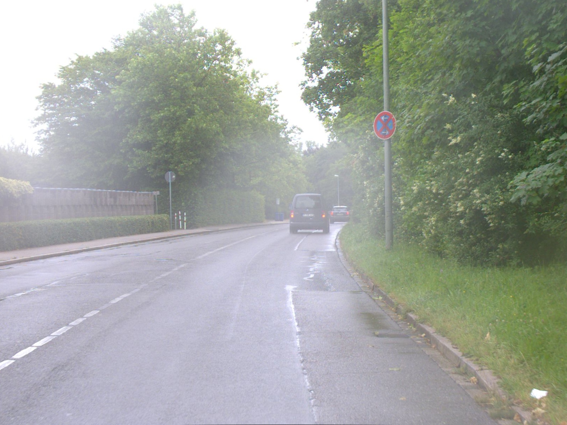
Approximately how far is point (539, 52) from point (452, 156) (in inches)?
211

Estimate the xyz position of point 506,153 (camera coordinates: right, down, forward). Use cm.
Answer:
(333, -88, 1816)

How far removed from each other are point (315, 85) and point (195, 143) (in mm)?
21705

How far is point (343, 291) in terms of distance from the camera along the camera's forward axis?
19.7m

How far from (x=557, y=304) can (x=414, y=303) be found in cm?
354

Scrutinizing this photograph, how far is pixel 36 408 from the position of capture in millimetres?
8769

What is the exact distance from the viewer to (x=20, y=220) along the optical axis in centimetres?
3817

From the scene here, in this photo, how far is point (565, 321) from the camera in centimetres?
1089

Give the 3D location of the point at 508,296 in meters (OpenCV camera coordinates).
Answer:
(2.55, 0.95, 13.82)

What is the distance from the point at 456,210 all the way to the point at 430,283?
7.14ft

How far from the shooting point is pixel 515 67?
18.3 m

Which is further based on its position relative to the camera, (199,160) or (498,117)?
(199,160)

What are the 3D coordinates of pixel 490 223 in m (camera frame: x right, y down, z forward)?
(3.19, 0.17, 18.72)

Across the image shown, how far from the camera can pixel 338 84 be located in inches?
2007

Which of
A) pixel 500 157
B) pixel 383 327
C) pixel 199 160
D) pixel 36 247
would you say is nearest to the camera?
pixel 383 327

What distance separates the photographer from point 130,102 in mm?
73160

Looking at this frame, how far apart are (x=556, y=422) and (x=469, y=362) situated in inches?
116

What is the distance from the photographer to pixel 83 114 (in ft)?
248

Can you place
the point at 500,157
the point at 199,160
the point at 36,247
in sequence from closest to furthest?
the point at 500,157 → the point at 36,247 → the point at 199,160

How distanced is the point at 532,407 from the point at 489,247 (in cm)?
1053

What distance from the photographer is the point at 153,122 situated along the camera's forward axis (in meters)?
73.9

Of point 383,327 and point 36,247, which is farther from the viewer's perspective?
point 36,247

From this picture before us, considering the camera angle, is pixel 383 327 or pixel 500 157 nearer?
pixel 383 327
